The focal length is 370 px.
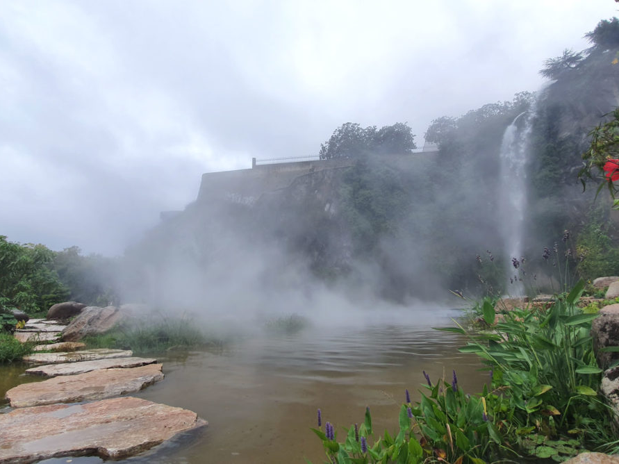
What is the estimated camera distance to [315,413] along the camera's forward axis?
2305mm

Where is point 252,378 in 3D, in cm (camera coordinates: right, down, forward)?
(-50, 130, 329)

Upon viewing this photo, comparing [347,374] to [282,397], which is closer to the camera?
[282,397]

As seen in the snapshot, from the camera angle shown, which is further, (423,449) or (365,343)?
(365,343)

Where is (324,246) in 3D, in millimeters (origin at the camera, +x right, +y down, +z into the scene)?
(1024, 942, 24690)

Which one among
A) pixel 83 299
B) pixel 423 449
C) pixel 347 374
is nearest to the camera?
pixel 423 449

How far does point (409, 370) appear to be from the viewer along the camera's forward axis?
3.28 m

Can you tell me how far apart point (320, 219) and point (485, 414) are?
24.3 meters

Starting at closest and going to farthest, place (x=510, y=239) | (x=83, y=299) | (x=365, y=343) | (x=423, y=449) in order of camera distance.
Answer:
(x=423, y=449) → (x=365, y=343) → (x=83, y=299) → (x=510, y=239)

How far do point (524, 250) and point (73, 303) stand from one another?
66.4ft

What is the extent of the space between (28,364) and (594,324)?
557 cm

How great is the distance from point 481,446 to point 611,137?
2.43m

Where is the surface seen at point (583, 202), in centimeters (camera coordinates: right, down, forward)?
(1385, -149, 1874)

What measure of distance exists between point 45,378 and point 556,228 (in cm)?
2166

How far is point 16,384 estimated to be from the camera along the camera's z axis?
11.1ft

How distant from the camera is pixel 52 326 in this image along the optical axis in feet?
27.5

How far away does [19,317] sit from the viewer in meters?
9.12

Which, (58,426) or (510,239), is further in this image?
(510,239)

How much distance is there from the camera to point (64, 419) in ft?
7.35

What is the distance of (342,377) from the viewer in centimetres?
314

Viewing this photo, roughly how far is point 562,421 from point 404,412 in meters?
0.78

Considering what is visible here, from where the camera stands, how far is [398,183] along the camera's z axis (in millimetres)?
25734

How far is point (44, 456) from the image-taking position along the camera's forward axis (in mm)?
1719
